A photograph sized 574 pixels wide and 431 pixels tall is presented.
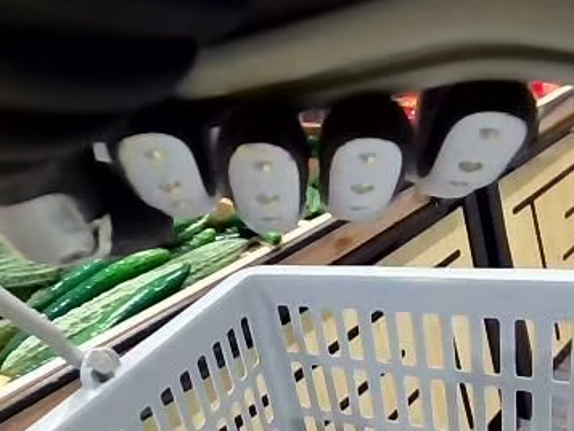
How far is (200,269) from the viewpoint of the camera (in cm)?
59.7

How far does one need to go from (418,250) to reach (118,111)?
81.7 centimetres

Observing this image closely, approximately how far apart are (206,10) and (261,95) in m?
0.02

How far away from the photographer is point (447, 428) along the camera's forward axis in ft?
0.92

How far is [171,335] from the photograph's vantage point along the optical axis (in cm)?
23.9

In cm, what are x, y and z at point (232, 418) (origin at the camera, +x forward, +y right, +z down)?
(26.9, -3.1, 11.4)

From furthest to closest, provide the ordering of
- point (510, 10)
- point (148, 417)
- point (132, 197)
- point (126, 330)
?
1. point (126, 330)
2. point (148, 417)
3. point (132, 197)
4. point (510, 10)

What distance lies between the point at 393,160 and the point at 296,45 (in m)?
0.02

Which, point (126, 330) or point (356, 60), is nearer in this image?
point (356, 60)

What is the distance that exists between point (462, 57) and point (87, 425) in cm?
20.1

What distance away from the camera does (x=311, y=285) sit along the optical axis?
30.2 centimetres

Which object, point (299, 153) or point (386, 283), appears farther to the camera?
point (386, 283)

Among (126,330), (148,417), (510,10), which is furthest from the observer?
(126,330)

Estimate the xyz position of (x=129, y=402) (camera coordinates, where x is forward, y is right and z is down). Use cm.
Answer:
(21.7, -7.2, 8.5)

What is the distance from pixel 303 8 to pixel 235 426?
257 mm

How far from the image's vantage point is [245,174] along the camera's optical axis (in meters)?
0.08

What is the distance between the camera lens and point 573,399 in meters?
0.23

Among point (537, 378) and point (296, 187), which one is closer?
point (296, 187)

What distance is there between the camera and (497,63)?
0.07 metres

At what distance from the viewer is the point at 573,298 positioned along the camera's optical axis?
0.805 feet

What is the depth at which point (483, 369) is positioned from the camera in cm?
26.2

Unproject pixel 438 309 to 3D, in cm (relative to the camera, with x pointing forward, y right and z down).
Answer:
(27.9, 8.6, 5.4)

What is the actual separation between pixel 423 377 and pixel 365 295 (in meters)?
0.06
